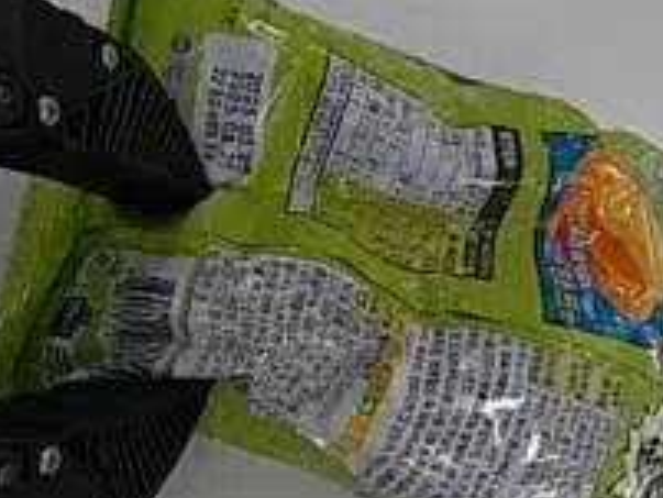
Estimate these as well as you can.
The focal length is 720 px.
Find the distance between the surface at column 225, row 331 and the camera.
A) 0.176 m
B) 0.314 m

A)

Find the distance between the surface at column 440, row 275 and the camera.
A) 0.117 m
B) 0.205 m

B)

Find the distance between the surface at column 430, row 140 and the camera.
A) 0.210 m
B) 0.385 m

A)

Find the distance between the surface at column 216, row 107 and the camera.
A) 0.090 m
B) 0.193 m

B)

Find the distance between the surface at column 262, row 275 and the camera.
A) 0.100 m
B) 0.181 m
C) 0.055 m
D) 0.328 m

B)

Find the distance between the surface at column 166, row 249 and the camera.
A) 0.087 m
B) 0.377 m
C) 0.181 m

C)

